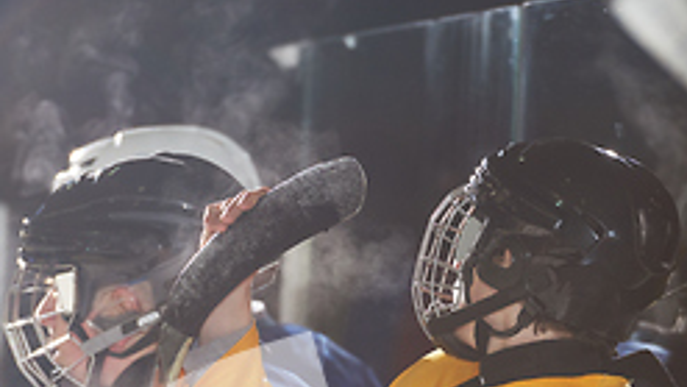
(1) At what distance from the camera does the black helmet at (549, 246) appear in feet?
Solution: 7.9 feet
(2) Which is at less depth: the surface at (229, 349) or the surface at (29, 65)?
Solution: The surface at (229, 349)
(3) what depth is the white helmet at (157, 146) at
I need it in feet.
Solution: 9.5 feet
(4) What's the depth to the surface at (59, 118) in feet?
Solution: 11.1 feet
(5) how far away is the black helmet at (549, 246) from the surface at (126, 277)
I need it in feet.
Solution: 2.2 feet
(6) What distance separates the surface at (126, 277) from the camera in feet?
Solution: 9.3 feet
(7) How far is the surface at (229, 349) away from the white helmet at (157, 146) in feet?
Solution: 1.3 feet
